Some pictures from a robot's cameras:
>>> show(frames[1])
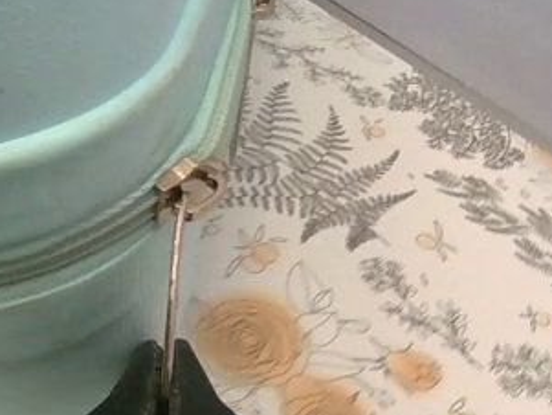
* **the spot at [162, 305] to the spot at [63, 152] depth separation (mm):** 41
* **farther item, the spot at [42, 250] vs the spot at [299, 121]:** spot at [299, 121]
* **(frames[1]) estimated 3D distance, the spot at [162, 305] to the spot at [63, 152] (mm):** 52
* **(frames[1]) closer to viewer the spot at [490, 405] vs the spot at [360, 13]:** spot at [490, 405]
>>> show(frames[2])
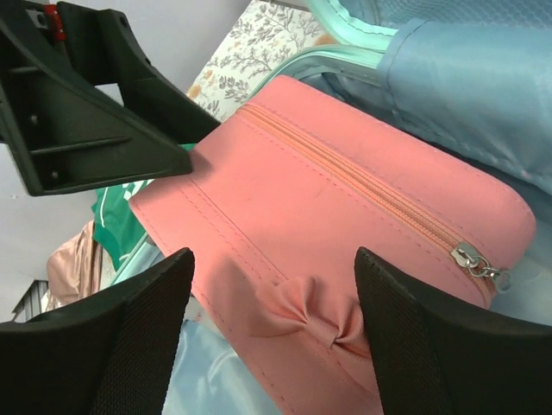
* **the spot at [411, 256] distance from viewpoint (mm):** 148
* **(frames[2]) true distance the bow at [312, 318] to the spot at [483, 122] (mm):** 133
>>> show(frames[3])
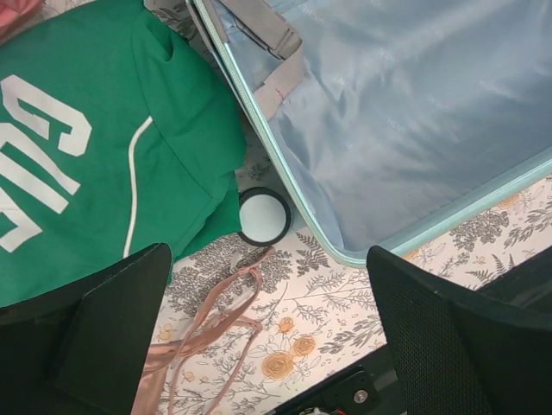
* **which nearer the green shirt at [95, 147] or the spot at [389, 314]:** spot at [389, 314]
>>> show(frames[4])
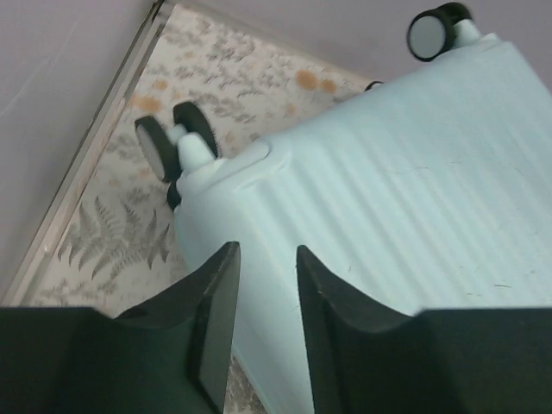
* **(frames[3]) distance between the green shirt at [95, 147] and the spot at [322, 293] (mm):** 287
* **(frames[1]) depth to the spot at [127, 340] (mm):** 152
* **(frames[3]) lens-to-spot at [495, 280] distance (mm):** 449
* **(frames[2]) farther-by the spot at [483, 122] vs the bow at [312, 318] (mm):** 30
